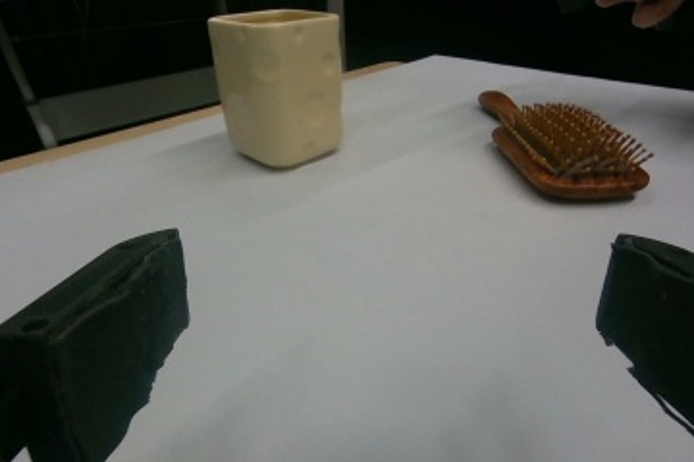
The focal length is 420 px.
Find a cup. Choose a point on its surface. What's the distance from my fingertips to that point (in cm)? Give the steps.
Where the fingertips would meet: pixel (388, 259), depth ~ 11.4 cm
Cup: pixel (274, 45), depth ~ 29.1 cm
Forward = object depth - fingertip depth = 29.1 - 11.4 = 17.7 cm
Right of the fingertips ~ -6.4 cm
Down from the fingertips ~ -13.8 cm
Straight-line distance = sqrt(forward**2 + right**2 + down**2) = sqrt(17.7**2 + (-6.4)**2 + (-13.8)**2) = 23.3 cm
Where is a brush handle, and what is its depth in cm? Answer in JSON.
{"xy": [498, 106], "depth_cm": 43.2}
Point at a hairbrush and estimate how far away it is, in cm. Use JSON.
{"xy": [579, 158], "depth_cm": 29.4}
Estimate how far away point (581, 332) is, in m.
0.195
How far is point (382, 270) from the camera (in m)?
0.237
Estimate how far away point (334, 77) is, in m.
0.338
